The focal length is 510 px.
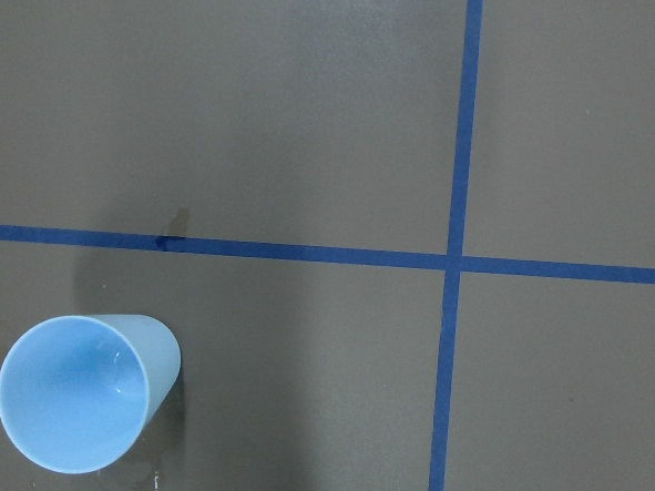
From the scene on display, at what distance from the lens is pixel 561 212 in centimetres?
32.3

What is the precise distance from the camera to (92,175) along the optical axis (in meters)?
0.33

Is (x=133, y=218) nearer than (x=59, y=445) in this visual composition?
No

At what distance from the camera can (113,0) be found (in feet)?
1.07

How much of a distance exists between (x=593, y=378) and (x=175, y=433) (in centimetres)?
27.4

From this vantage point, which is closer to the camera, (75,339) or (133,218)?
(75,339)

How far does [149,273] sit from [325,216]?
0.12 meters

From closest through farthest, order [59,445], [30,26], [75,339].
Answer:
[59,445]
[75,339]
[30,26]

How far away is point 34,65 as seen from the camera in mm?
330

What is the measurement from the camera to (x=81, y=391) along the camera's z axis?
315 millimetres

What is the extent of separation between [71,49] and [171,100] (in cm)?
7.2

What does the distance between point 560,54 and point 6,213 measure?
370 mm

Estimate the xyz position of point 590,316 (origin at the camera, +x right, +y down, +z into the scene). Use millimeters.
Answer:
(169, 46, 325)

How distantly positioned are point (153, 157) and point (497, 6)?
239mm

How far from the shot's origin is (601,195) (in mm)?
322

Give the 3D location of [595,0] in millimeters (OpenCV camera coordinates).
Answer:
(170, -155, 317)

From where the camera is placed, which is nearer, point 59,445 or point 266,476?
point 59,445

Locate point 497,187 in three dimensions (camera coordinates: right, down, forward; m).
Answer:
(0.108, -0.037, 0.324)

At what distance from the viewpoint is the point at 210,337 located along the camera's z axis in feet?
1.10

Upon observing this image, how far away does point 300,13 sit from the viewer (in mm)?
324

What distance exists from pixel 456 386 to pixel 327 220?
5.35 inches

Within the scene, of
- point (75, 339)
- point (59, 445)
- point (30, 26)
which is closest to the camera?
point (59, 445)

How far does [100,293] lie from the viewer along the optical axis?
0.34m
